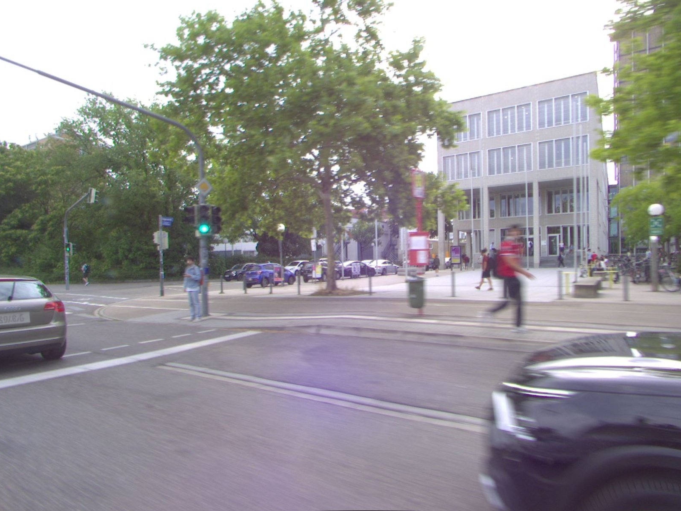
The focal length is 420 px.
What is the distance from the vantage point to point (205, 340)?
347 inches

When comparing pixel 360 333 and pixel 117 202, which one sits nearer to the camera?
pixel 360 333

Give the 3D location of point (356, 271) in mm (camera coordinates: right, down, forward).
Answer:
(1336, 1285, 33627)

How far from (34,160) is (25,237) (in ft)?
31.4

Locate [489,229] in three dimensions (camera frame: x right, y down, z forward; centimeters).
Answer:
(1714, -288, 4714)

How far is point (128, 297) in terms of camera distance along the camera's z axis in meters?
20.9

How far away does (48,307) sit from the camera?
6.70m

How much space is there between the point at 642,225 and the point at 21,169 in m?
47.7

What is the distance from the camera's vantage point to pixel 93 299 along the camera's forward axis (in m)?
19.7

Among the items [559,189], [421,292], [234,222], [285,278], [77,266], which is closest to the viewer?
[421,292]

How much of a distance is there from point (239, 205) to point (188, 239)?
2375 centimetres

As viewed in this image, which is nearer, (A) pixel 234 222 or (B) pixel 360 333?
(B) pixel 360 333

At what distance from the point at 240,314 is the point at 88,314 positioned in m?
5.85

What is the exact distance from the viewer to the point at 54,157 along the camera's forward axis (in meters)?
37.3

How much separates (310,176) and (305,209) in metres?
1.63

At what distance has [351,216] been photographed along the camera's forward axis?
61.4ft

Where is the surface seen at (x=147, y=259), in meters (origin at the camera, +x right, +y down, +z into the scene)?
(-16.61, 0.40, 37.26)

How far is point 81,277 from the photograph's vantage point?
3548 centimetres

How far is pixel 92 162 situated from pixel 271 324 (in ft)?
97.1

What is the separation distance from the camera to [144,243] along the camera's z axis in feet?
127

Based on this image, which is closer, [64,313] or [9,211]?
[64,313]

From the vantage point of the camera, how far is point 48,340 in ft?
21.7

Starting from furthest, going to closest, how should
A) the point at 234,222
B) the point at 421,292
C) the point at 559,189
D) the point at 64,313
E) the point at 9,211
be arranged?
the point at 559,189 > the point at 9,211 > the point at 234,222 > the point at 421,292 > the point at 64,313
